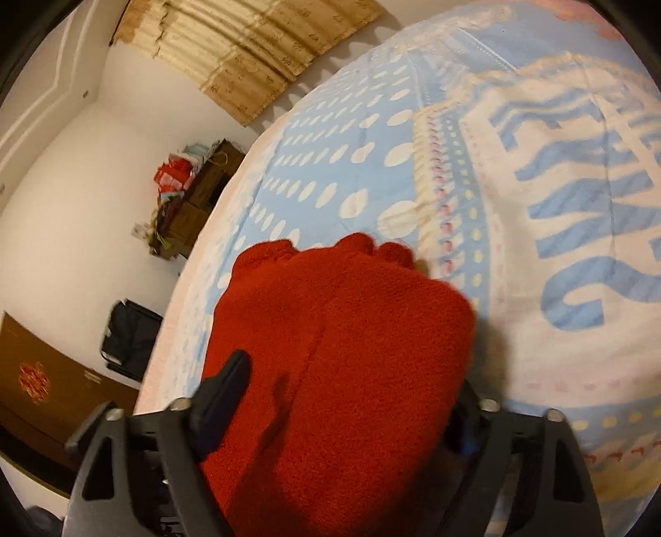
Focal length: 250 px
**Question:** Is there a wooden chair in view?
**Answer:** No

**Question:** Say the depth of the red garment @ x=342, y=355. Report lengths in centimetres. Just the number.
**Answer:** 9.4

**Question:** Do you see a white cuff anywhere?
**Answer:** No

